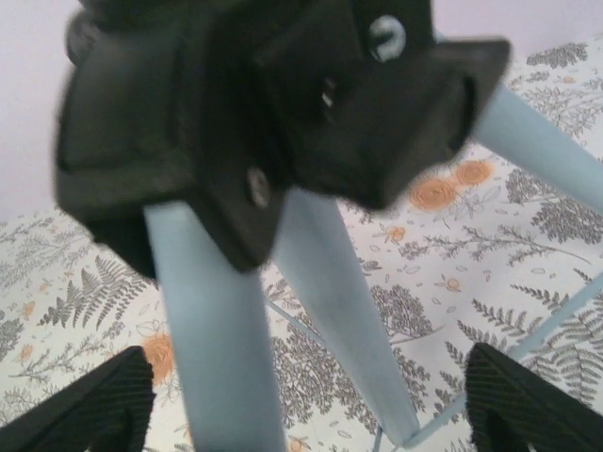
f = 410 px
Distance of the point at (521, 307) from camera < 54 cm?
yes

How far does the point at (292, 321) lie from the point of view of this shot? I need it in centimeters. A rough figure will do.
32 cm.

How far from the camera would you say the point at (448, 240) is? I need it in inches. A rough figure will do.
Roughly 13 in from the viewpoint.

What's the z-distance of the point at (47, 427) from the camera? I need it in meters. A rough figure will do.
That's 0.06 m.

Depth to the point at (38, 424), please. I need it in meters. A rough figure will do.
Maybe 0.06 m.

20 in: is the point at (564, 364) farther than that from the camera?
no

